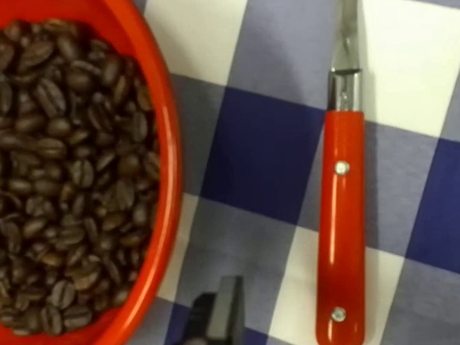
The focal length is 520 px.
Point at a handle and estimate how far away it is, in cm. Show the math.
Pixel: (339, 265)
Opposite edges: (319, 233), (364, 233)
Span in the image = 364 − 319 = 45 px
Real span ≈ 1.5 cm
Distance = focal length × real span / span in the image = 520 × 1.5 / 45 = 17.3 cm
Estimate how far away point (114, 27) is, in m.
0.180
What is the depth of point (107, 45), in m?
0.185
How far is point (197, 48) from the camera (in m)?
0.196
